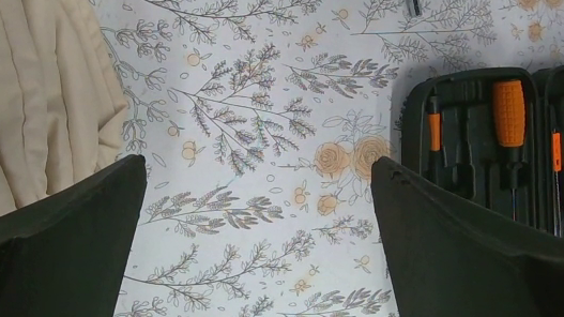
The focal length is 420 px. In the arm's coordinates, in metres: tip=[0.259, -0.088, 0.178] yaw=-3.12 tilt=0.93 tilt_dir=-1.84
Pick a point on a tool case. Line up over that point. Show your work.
Tool case: pixel (553, 175)
Going straight down, the gripper lands at: (178, 135)
Gap right in the image ≈ 0.358 m
Gap up in the image ≈ -0.046 m
Image right, in the arm's axes = (cos(yaw), sin(yaw)) = (cos(-3.12), sin(-3.12)) = (-1.000, -0.022)
Image up, in the arm's axes = (-sin(yaw), cos(yaw)) = (0.022, -1.000)
Move = gap right × image right + gap up × image up = 0.358 × (-1.000, -0.022) + (-0.046) × (0.022, -1.000) = (-0.359, 0.038) m
New position = tip + move = (0.259, -0.088) + (-0.359, 0.038) = (-0.100, -0.050) m
Length of the move = √((-0.359)² + 0.038²) = 0.361 m
Lined up already (within 0.02 m)? 0.361 ≥ 0.02, so no
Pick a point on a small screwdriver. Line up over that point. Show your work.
Small screwdriver: pixel (507, 93)
Going straight down, the gripper lands at: (178, 135)
Gap right in the image ≈ 0.295 m
Gap up in the image ≈ 0.034 m
Image right, in the arm's axes = (cos(yaw), sin(yaw)) = (cos(-3.12), sin(-3.12)) = (-1.000, -0.022)
Image up, in the arm's axes = (-sin(yaw), cos(yaw)) = (0.022, -1.000)
Move = gap right × image right + gap up × image up = 0.295 × (-1.000, -0.022) + 0.034 × (0.022, -1.000) = (-0.294, -0.040) m
New position = tip + move = (0.259, -0.088) + (-0.294, -0.040) = (-0.035, -0.128) m
Length of the move = √((-0.294)² + (-0.040)²) = 0.297 m
Lined up already (within 0.02 m)? 0.297 ≥ 0.02, so no
